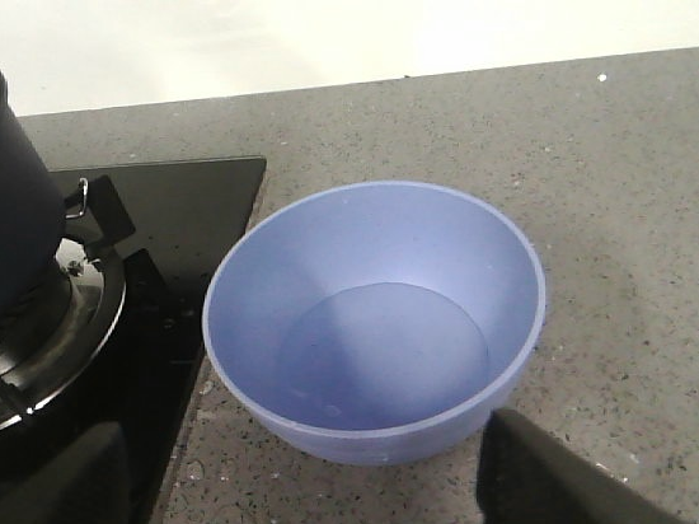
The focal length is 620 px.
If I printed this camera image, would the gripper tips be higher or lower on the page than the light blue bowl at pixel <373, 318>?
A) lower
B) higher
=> A
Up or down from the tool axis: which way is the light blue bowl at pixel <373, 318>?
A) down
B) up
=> A
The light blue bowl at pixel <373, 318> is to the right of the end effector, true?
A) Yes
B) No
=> A
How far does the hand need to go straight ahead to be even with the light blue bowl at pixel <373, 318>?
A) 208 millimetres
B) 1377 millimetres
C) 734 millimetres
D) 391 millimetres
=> A
